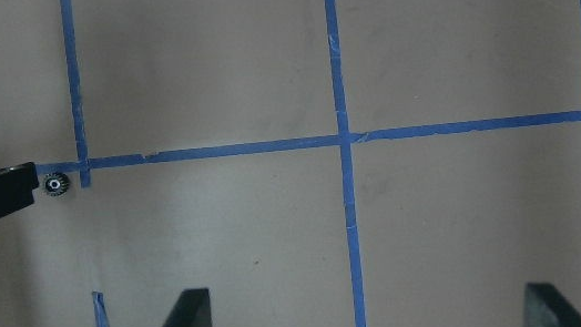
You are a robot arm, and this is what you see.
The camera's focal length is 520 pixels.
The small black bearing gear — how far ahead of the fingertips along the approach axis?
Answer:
31.1cm
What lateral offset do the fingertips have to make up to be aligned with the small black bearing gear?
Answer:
left 26.5cm
